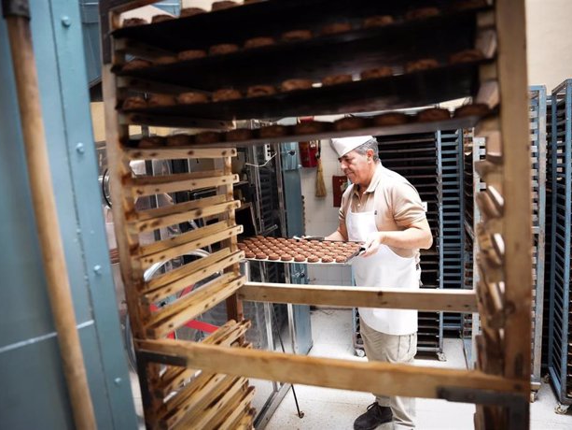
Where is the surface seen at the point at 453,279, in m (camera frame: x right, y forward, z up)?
(1.76, 3.93, -0.67)

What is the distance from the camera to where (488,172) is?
1.11 metres

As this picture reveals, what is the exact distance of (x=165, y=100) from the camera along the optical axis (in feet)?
3.57

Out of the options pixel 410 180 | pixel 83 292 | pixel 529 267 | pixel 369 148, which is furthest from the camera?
pixel 410 180

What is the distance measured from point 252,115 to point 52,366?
106cm

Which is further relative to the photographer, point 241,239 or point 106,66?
point 241,239

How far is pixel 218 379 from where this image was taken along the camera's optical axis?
1.51m

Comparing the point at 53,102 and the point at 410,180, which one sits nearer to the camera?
the point at 53,102

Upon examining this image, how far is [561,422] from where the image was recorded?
286 cm

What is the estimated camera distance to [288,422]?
3072 millimetres

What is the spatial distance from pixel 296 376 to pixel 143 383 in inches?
22.0

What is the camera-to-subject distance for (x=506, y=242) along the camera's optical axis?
89cm

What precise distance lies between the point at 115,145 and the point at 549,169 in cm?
350

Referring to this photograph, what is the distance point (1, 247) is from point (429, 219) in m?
3.61

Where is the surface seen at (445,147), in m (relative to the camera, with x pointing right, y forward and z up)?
(1.69, 3.97, 0.72)

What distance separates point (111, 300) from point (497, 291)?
1.10 metres

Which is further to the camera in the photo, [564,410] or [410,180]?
[410,180]

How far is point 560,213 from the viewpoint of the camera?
3.06 meters

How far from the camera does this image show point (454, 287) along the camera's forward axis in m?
3.84

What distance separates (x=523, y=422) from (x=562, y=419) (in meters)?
2.75

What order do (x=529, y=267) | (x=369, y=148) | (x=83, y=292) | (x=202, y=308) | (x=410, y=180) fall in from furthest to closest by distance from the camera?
(x=410, y=180) → (x=369, y=148) → (x=202, y=308) → (x=83, y=292) → (x=529, y=267)

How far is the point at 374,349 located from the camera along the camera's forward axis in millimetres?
2843

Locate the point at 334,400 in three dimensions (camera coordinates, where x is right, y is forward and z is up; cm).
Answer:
(43, 333, -164)
